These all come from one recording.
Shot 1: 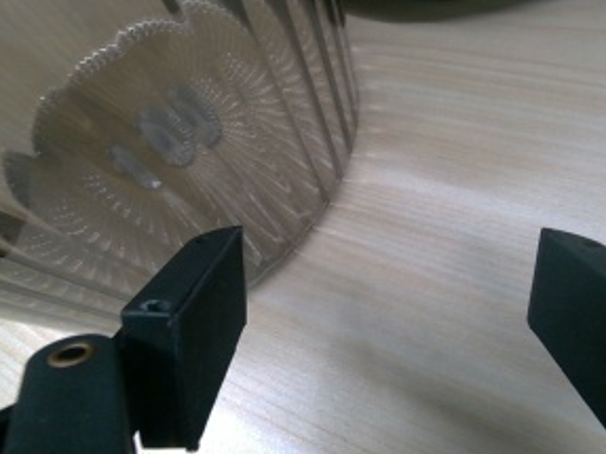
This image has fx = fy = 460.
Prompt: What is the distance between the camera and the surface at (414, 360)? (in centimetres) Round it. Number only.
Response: 14

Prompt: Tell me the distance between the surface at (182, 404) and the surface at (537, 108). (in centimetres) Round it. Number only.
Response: 15

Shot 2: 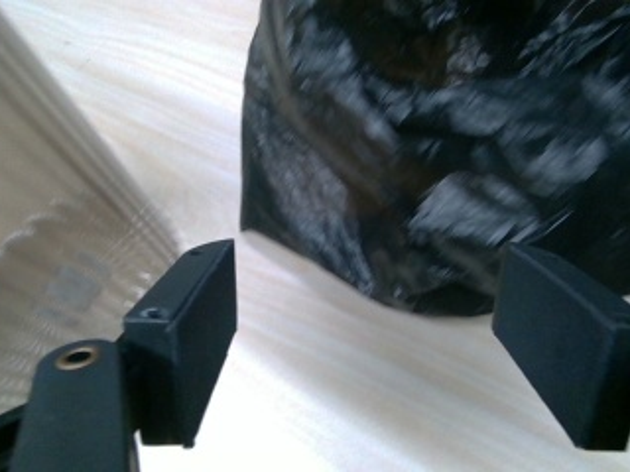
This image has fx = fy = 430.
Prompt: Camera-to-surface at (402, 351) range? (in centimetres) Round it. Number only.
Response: 25

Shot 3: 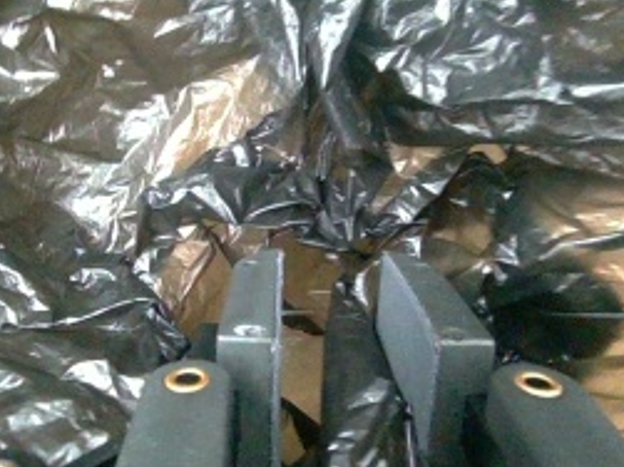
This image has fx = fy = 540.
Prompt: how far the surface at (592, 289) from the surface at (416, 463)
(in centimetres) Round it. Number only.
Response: 5

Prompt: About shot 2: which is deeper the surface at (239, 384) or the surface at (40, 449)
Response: surface at (239, 384)

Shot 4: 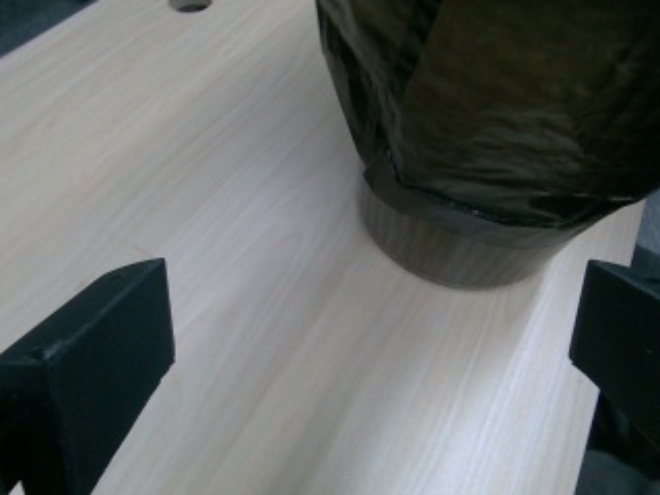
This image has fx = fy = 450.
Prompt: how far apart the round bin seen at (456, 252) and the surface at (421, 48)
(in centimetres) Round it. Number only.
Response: 15

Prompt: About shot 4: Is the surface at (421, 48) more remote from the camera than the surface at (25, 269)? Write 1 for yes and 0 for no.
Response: 0

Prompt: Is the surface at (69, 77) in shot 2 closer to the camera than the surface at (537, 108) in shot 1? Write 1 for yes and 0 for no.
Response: 0

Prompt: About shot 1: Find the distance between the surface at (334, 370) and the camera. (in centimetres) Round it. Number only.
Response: 14

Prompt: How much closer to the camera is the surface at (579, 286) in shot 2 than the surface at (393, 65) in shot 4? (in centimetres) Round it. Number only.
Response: 10

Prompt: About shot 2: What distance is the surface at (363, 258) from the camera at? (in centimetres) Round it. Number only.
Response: 25

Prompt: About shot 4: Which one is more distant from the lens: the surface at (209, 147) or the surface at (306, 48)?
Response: surface at (306, 48)

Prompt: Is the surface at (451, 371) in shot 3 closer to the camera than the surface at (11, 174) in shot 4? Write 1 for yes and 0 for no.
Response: 1

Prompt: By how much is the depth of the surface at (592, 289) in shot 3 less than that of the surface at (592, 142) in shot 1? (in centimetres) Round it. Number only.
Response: 4

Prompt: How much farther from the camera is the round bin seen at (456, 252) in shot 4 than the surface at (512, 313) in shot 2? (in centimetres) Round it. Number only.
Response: 19

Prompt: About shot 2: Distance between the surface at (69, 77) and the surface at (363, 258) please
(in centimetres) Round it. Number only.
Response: 36

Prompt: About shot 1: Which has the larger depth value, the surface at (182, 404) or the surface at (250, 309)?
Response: surface at (250, 309)

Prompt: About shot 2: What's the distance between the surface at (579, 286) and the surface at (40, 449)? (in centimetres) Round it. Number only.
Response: 9

